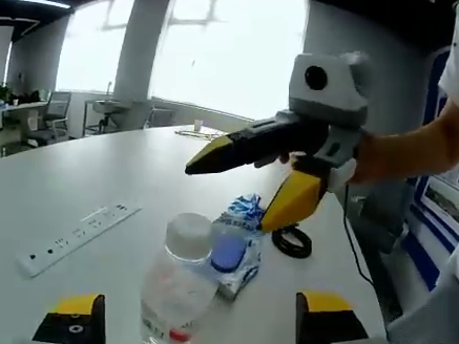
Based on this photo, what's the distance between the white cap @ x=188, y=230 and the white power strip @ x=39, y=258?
29.4 centimetres.
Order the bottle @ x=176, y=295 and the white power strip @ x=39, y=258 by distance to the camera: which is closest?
The bottle.
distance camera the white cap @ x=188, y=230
13.6 centimetres.
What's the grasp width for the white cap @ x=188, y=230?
2.9 centimetres.
